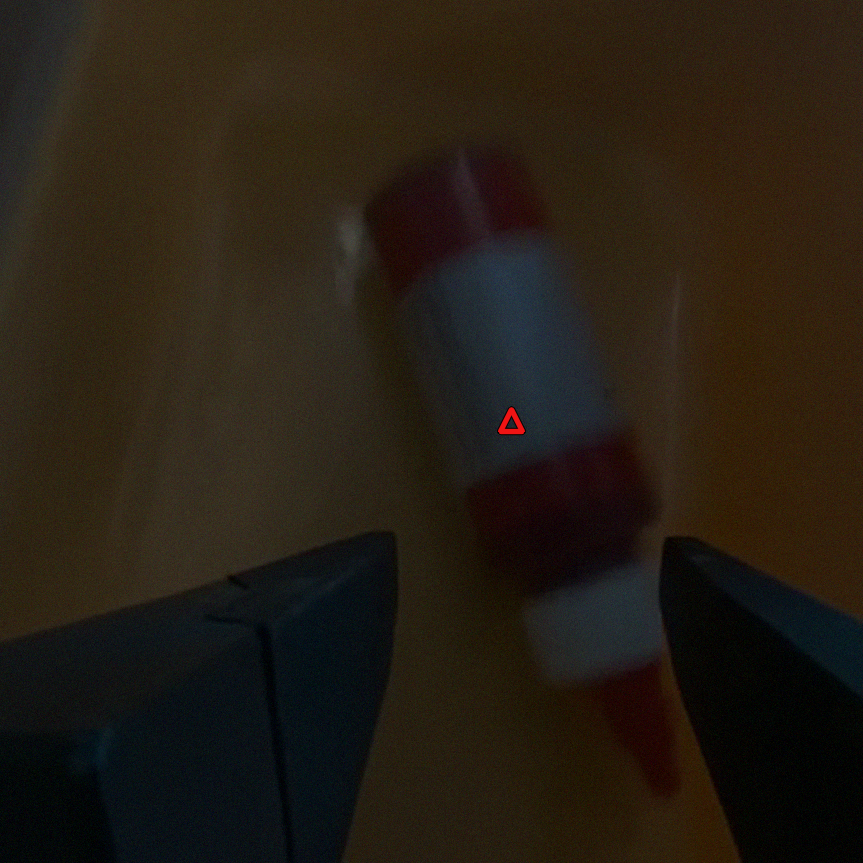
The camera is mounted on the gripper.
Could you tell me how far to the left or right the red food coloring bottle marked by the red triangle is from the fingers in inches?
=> left by 0.1 inches
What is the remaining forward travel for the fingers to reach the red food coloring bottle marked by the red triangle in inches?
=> approx. 1.1 inches
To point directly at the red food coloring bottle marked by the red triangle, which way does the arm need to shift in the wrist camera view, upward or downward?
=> up
